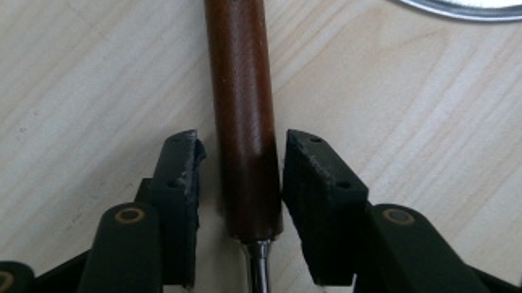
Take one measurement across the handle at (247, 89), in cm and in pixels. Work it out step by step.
Physical size: about 1.4 cm
Edge pixels: (214, 93), (269, 88)
Apparent size = sqrt((269 - 214)^2 + (93 - 88)^2) = 55 px
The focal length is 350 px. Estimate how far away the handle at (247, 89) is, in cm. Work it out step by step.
Depth = focal length * physical size / apparent size = 350 * 1.4 / 55 = 8.9 cm
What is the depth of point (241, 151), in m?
0.090
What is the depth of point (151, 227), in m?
0.066
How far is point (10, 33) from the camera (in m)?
0.118
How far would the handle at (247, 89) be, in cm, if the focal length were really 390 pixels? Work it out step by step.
Depth = focal length * physical size / apparent size = 390 * 1.4 / 55 = 9.9 cm
